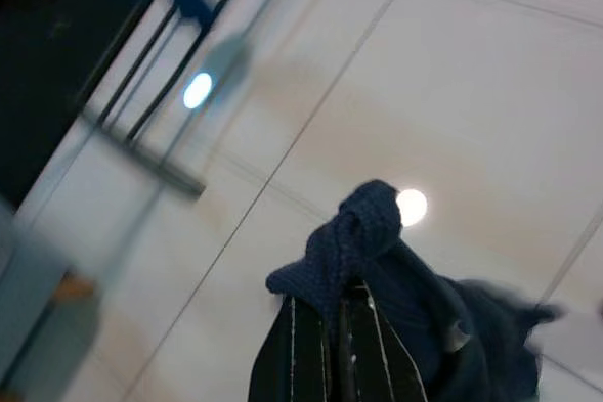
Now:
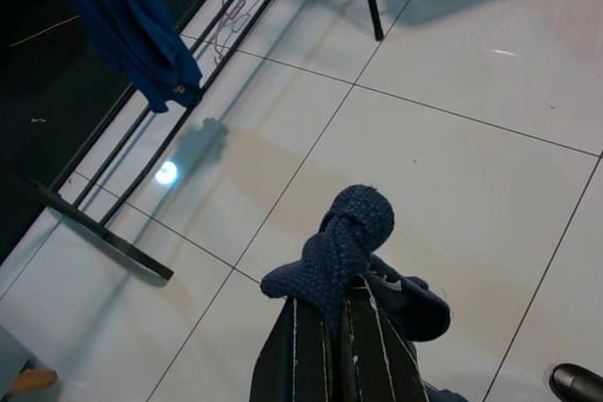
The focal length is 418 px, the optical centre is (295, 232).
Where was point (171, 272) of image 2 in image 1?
[203, 187]
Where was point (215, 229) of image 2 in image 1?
[247, 143]
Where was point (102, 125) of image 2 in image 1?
[128, 29]
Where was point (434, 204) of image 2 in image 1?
[490, 117]
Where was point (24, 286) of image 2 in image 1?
[60, 199]
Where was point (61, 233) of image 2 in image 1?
[94, 144]
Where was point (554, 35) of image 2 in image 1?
out of view
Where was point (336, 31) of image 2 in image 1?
out of view
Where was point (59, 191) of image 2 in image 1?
[88, 102]
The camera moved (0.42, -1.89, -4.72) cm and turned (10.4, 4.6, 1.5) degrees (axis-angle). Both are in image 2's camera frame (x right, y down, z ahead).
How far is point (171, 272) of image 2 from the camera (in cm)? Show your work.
Match in image 1: (203, 187)
Lens distortion: small
Without the rotation = (203, 187) rotated by (-10.4, -4.6, -1.5) degrees = (167, 266)
Parallax in y = 266 - 272 = -6 px, too small to triangulate
Depth by eye ~ 101.5 cm
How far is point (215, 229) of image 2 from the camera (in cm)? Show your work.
Match in image 1: (247, 143)
Lens distortion: small
Without the rotation = (247, 143) rotated by (-10.4, -4.6, -1.5) degrees = (213, 221)
Parallax in y = 221 - 229 = -8 px, too small to triangulate
Depth by eye ~ 102.9 cm
